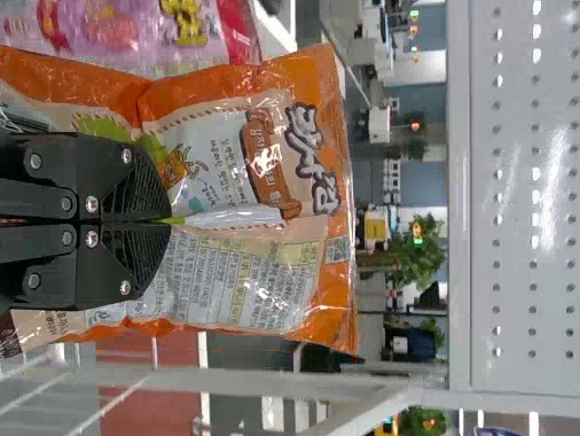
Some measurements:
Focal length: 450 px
Give the depth of point (x=367, y=238) relative to the camera. Answer: 703.7 centimeters
Guess how far point (x=73, y=281) is from the lens. Answer: 12.6 centimeters
Tell me if point (x=155, y=199) is farther away than point (x=558, y=141). Reply YES or NO. Answer: NO
What's the distance from my viewpoint to point (x=453, y=263)? Answer: 31.9 centimeters
Using depth, how far is point (x=155, y=199) from point (x=73, y=281)? Answer: 4.5 centimeters
Point (x=367, y=238) to point (x=483, y=397), how far? Answer: 679.3 centimeters
Point (x=453, y=263) to point (x=546, y=55), how far? Answer: 15.6 centimeters
